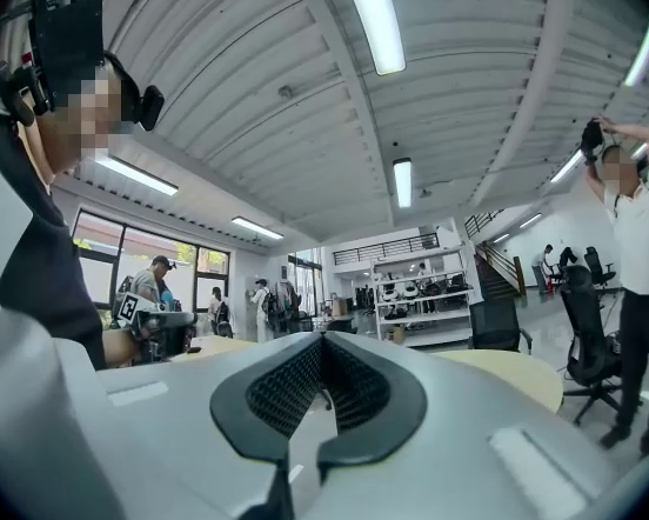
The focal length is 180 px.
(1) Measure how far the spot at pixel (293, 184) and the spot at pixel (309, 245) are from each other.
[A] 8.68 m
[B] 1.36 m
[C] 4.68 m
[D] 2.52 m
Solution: [D] 2.52 m
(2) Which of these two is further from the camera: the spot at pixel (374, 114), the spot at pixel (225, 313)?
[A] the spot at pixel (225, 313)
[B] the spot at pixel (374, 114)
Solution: [A] the spot at pixel (225, 313)
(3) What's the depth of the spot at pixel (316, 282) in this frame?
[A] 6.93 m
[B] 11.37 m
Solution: [A] 6.93 m
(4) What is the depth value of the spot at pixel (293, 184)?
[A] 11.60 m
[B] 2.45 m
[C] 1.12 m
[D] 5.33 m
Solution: [B] 2.45 m
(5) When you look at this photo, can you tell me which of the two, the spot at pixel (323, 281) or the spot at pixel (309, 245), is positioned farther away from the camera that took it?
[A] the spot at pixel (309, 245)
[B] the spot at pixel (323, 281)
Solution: [B] the spot at pixel (323, 281)
